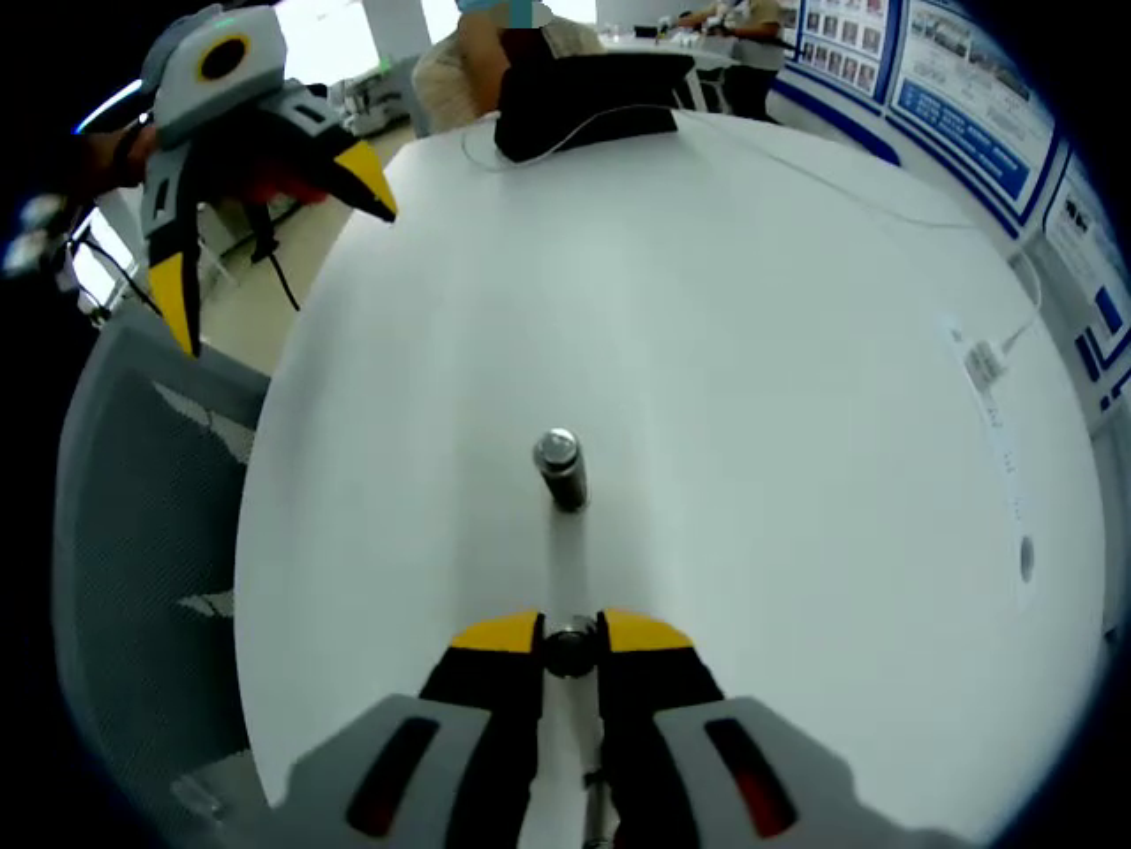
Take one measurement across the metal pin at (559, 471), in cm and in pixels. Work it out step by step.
Real span ≈ 1.3 cm
Endpoints: (543, 477), (584, 463)
Apparent span = √((584 - 543)² + (477 - 463)²) = 43 px
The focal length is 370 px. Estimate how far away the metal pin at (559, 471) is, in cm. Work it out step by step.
Distance = focal length · real span / apparent span = 370 · 1.3 / 43 = 11.2 cm
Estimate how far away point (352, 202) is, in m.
0.128
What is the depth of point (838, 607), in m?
0.131
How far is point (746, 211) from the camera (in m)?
0.254
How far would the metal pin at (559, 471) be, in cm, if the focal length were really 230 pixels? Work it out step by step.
Distance = focal length · real span / apparent span = 230 · 1.3 / 43 = 7.0 cm
